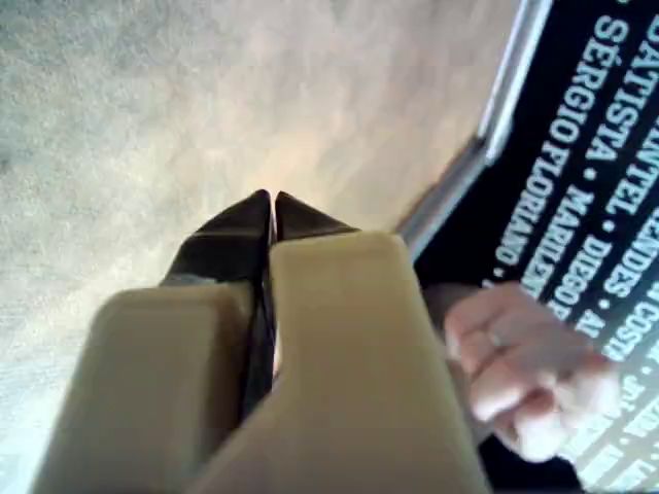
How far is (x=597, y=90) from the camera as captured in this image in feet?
1.747

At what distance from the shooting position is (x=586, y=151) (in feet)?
1.890

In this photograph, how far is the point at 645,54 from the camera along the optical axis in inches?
19.31

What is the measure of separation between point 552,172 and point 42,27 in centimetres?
58.7

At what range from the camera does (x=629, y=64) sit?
0.503 m

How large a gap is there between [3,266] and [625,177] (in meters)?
0.593

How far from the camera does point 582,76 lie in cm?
53.3

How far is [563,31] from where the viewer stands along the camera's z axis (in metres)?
0.517

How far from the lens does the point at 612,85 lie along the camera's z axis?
523 millimetres

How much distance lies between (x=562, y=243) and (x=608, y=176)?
0.358 feet

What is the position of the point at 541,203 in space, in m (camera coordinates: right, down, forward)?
(0.246, -0.076, 0.645)

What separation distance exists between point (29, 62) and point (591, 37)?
0.528 metres

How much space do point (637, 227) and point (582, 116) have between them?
0.145m

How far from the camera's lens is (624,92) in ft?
1.703

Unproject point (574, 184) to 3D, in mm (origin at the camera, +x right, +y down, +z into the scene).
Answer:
(269, -93, 607)

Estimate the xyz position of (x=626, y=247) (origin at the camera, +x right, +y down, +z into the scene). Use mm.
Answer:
(335, -21, 615)

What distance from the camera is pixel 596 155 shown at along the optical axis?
572 mm

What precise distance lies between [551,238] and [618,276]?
9.1cm
